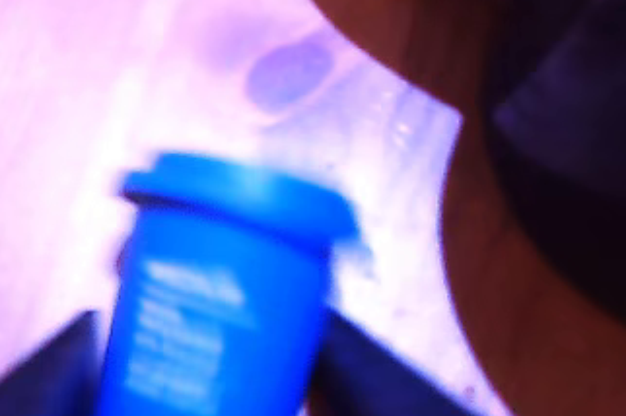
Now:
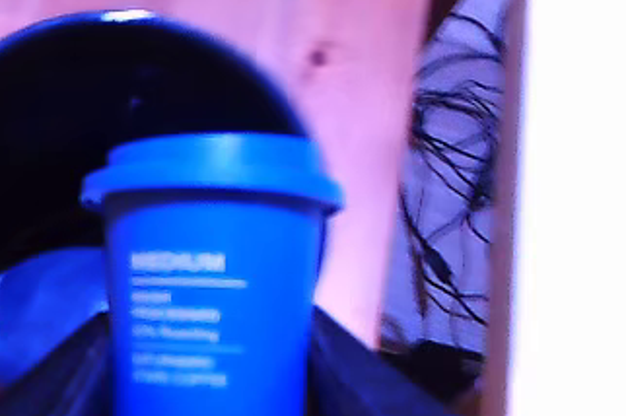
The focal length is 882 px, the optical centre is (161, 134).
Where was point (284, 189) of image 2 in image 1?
moved
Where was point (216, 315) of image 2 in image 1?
moved
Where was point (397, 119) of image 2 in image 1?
out of view
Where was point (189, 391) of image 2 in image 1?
moved
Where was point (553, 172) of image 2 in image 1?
out of view
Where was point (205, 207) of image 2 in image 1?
moved
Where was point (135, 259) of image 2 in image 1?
moved
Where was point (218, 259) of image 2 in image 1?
moved
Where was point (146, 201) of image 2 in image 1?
moved
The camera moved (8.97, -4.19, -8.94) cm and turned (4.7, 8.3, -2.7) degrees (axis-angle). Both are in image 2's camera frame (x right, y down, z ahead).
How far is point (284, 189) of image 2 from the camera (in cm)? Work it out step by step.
Same point in image 1: it moved, so can't triangulate
Depth ≈ 10.4 cm
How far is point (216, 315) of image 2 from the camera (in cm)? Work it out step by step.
Same point in image 1: it moved, so can't triangulate
Depth ≈ 10.4 cm
